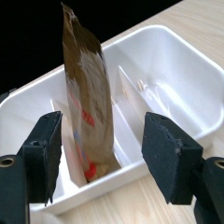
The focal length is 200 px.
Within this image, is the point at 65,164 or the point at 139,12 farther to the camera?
the point at 139,12

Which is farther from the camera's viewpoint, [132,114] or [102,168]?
[132,114]

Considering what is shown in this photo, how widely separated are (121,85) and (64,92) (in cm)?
8.5

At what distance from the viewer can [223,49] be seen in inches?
13.16

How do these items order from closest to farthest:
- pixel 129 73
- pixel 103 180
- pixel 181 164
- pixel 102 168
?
1. pixel 181 164
2. pixel 103 180
3. pixel 102 168
4. pixel 129 73

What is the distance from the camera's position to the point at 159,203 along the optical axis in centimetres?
22.0

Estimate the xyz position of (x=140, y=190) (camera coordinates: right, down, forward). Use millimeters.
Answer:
(31, 88, 232)

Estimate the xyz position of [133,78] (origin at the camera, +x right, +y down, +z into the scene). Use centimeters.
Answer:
(3.0, -4.9, 30.6)

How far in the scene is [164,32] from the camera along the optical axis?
0.825ft

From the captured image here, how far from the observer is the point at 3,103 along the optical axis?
25.0 cm

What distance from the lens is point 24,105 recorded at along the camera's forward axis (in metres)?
0.269

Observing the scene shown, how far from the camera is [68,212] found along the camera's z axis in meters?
0.236

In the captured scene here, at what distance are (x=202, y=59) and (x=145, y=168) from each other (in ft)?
0.391

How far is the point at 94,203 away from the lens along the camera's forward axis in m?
0.235

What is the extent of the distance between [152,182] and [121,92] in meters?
0.140

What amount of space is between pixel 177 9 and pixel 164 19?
35 millimetres

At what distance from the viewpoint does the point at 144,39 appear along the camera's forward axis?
0.890ft
